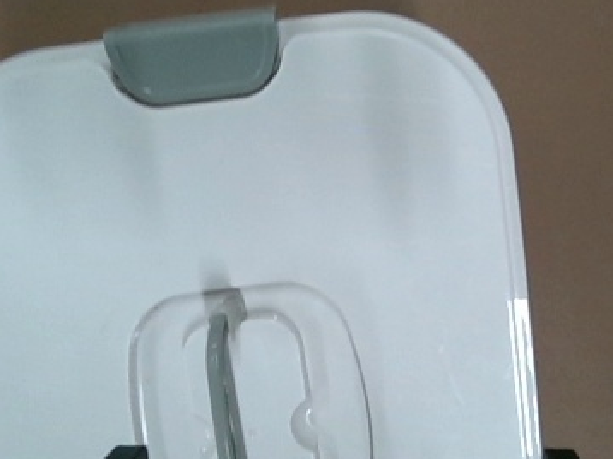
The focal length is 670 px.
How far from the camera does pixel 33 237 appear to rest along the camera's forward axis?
275 millimetres

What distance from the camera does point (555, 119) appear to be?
39.9cm

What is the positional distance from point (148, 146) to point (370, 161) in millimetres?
86

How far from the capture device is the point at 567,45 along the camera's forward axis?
393 mm

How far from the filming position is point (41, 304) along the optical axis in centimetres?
27.9

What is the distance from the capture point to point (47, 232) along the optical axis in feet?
0.901

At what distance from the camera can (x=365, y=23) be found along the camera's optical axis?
10.02 inches

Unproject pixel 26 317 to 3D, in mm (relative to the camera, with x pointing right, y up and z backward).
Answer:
(-111, -35, -281)

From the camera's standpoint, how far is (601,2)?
388mm

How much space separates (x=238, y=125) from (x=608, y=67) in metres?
0.257

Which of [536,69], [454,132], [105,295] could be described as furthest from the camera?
[536,69]

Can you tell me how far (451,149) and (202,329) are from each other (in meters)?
0.123

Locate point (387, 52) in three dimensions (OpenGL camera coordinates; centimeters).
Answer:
(3.1, 6.8, -25.2)

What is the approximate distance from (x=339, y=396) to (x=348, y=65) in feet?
0.437

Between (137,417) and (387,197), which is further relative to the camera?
(137,417)

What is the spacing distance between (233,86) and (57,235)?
9.2 cm

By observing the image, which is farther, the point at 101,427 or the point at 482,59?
the point at 482,59

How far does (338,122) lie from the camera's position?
0.257m

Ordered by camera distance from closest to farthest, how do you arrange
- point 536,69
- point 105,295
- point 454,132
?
point 454,132
point 105,295
point 536,69

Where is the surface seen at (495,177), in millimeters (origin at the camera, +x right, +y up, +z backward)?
(74, 21, -254)

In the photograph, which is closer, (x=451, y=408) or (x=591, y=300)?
(x=451, y=408)

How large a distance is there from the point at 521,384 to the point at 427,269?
0.063 meters

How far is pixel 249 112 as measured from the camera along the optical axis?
10.23 inches
